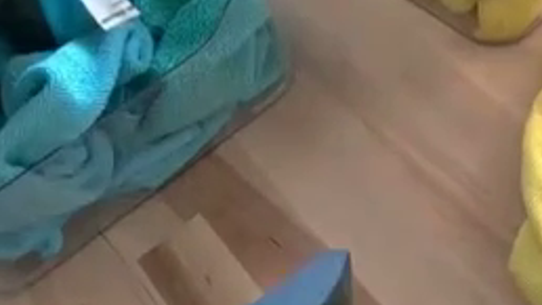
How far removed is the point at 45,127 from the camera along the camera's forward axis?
34.0 cm

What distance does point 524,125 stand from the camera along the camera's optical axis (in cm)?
38.5

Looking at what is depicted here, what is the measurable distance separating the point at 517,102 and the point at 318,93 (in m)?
0.13

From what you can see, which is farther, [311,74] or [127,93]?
[311,74]

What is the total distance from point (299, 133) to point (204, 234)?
8.3 centimetres

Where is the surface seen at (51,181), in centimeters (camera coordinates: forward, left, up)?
(37.9, 11.0, -1.5)

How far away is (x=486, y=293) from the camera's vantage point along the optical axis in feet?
1.12

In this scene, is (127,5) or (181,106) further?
(181,106)

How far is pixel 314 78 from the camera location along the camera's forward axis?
448mm

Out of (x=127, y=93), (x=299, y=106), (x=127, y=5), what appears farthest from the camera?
(x=299, y=106)

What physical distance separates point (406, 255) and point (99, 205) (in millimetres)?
193

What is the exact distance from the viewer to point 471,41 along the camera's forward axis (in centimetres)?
42.8

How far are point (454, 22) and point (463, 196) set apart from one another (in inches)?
5.04

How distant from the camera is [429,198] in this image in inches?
14.97

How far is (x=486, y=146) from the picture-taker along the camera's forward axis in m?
0.39

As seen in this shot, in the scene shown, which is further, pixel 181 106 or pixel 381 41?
pixel 381 41

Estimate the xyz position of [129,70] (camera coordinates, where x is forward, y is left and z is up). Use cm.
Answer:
(36.4, 6.9, 4.1)

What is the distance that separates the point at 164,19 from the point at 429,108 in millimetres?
160

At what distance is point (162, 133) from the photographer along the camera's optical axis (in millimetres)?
407

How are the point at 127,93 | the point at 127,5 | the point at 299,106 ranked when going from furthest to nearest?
the point at 299,106 → the point at 127,93 → the point at 127,5

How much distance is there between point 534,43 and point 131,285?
0.932 ft

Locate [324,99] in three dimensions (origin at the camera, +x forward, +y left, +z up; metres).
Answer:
(0.437, -0.035, 0.033)

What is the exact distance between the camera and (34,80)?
1.122ft
